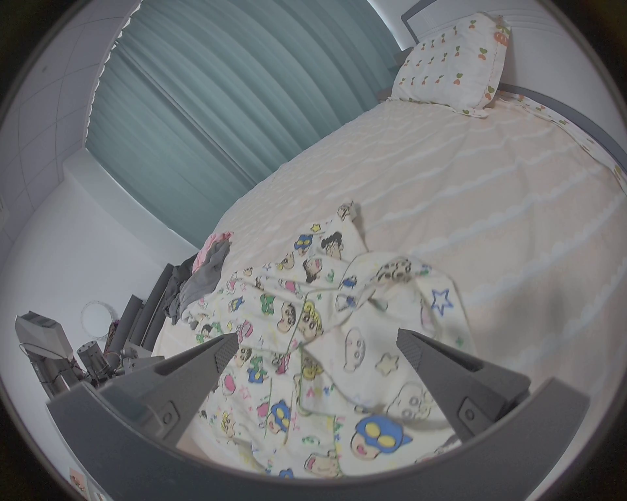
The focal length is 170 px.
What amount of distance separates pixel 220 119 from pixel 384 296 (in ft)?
5.663

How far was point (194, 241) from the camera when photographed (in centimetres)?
233.1

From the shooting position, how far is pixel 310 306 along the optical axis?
220 mm

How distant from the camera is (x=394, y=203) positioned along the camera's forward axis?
0.267m

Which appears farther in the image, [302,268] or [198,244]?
[198,244]

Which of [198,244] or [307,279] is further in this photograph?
[198,244]

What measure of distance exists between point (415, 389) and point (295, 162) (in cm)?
110.2

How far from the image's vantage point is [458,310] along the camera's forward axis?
12.4 cm

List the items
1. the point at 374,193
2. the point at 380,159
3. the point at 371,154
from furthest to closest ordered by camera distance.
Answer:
the point at 371,154, the point at 380,159, the point at 374,193

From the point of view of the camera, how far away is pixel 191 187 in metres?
1.610

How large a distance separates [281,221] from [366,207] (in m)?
0.274

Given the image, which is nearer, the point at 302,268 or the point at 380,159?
the point at 302,268

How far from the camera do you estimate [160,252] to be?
196.6 cm

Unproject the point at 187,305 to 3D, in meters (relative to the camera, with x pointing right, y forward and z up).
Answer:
(-0.429, 0.480, -0.187)

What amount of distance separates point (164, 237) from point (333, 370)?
2.977 m

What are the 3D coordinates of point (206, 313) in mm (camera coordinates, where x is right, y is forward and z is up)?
(-302, 414, -177)

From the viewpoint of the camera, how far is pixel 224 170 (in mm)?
1471

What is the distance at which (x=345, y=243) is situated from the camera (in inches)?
10.55

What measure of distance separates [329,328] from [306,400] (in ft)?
0.291

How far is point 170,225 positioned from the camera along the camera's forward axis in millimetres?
2071

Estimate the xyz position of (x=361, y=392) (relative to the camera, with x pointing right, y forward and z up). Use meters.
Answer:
(0.047, 0.132, -0.138)

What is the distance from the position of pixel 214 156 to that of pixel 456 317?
1907mm

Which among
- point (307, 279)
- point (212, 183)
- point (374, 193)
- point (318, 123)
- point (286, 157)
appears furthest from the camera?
point (212, 183)
